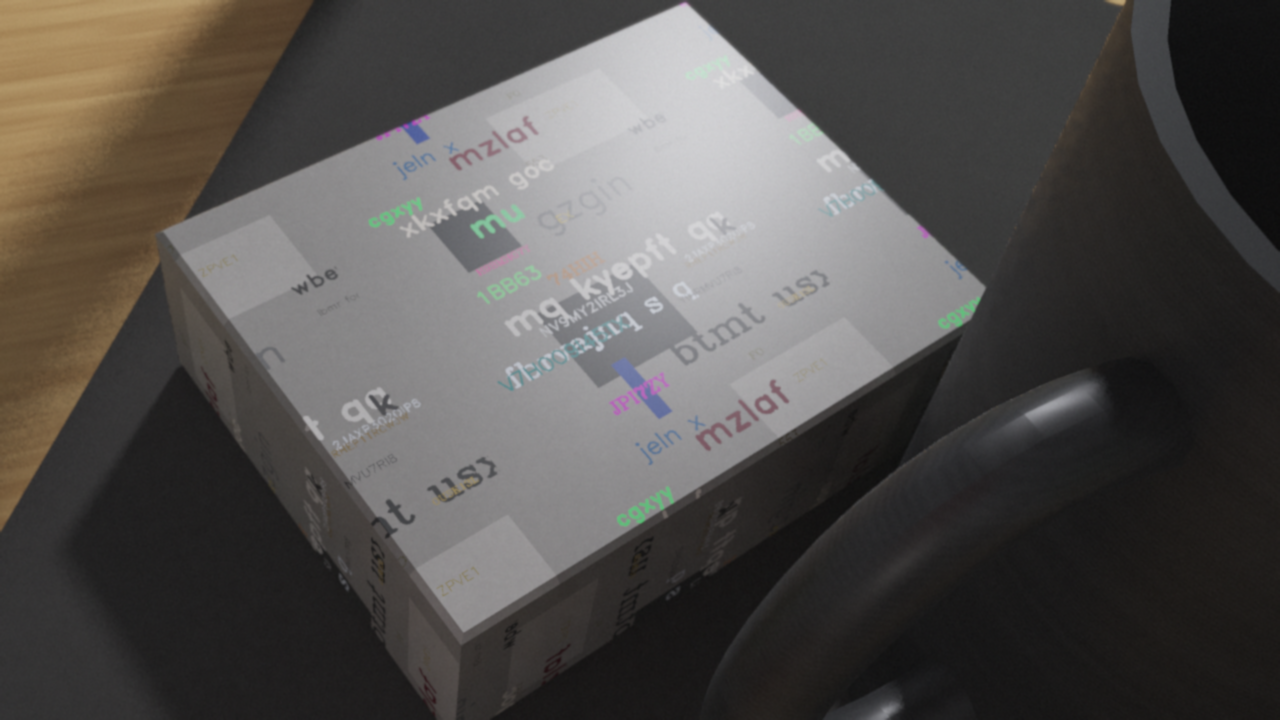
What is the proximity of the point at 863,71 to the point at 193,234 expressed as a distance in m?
0.126

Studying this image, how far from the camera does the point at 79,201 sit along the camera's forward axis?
0.795 feet

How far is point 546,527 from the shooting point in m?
0.176

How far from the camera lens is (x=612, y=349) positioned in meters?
0.192

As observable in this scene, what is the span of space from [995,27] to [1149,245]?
0.556ft

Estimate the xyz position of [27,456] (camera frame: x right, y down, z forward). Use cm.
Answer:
(-8.5, 1.3, 21.5)

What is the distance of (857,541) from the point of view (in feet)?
0.388

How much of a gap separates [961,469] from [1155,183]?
27 millimetres

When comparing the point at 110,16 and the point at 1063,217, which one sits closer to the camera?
the point at 1063,217

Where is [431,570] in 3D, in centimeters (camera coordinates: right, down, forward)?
(-2.3, 2.3, 17.1)

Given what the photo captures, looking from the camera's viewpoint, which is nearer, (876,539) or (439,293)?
(876,539)

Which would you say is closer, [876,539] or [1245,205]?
[876,539]

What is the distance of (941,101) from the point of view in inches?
10.55

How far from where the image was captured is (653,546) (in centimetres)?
18.4

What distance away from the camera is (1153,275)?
0.122 m

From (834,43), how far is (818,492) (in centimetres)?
9.6

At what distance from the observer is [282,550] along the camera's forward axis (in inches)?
7.95
